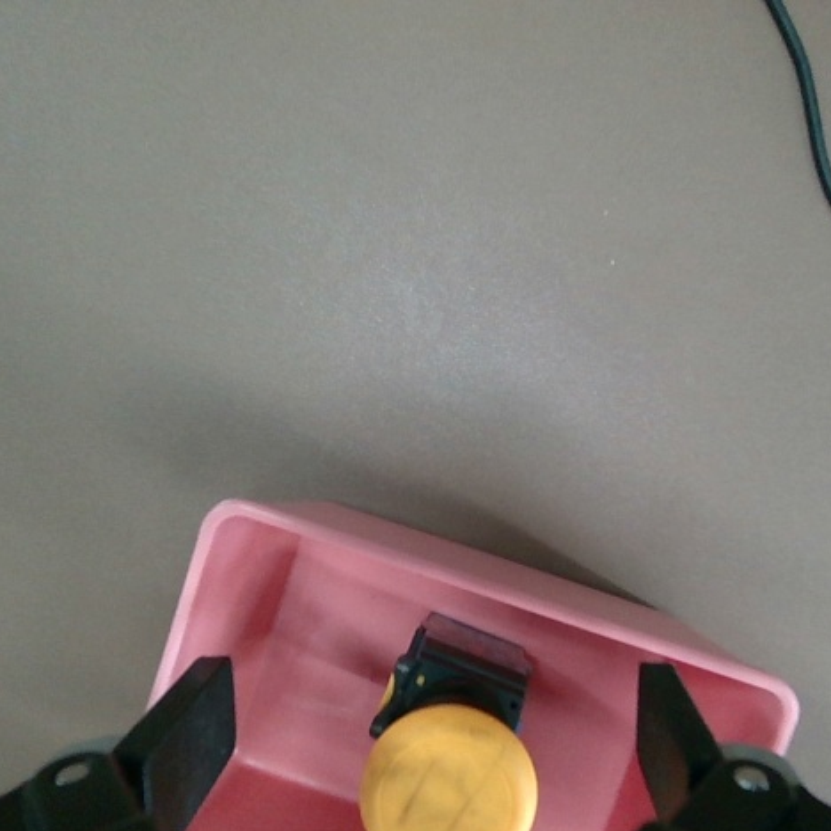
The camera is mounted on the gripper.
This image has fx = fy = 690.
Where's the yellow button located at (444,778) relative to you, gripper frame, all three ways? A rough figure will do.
Right by 0 cm, down by 1 cm, back by 2 cm
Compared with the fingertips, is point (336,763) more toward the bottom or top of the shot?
Bottom
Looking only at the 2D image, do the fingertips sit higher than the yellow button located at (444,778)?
Yes
